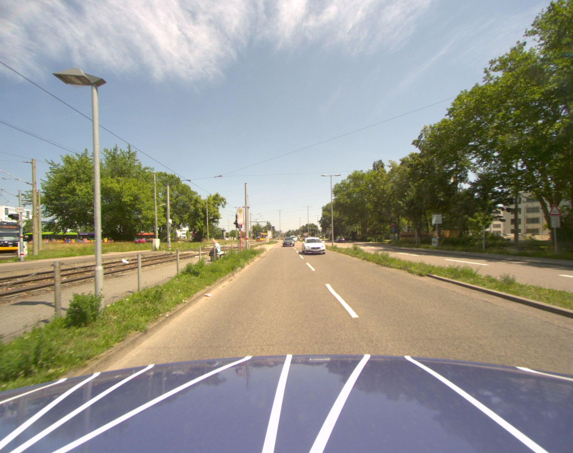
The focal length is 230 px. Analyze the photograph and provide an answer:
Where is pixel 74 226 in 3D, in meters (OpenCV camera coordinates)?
(-41.30, 0.10, 45.67)

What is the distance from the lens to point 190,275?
7.49 m

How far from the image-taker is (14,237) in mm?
26086

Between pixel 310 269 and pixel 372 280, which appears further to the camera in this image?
pixel 310 269

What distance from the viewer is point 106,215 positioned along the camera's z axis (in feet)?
149

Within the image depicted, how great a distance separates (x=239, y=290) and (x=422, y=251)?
20292 millimetres

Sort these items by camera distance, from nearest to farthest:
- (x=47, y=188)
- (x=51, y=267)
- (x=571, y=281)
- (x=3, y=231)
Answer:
(x=571, y=281) → (x=51, y=267) → (x=3, y=231) → (x=47, y=188)

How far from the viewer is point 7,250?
990 inches

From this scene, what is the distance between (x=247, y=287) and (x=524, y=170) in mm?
22490

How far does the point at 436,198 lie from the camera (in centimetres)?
2900

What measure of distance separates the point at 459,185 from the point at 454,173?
1640mm

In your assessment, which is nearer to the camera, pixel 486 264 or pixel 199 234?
pixel 486 264

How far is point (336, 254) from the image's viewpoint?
1816 centimetres

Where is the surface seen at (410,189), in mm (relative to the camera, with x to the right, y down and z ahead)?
(17484, -5180, 32652)

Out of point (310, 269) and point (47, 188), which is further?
point (47, 188)

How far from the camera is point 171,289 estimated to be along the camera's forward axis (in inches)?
248

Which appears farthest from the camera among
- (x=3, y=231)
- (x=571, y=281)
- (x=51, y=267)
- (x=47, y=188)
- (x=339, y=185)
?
(x=339, y=185)

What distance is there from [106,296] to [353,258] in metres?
12.7

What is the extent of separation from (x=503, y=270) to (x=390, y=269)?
4789mm

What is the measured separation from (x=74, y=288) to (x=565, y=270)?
19.5m

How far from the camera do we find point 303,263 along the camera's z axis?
13264 mm

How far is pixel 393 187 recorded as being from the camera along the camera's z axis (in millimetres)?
44774

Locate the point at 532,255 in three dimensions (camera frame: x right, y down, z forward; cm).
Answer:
(1599, 191, 1460)
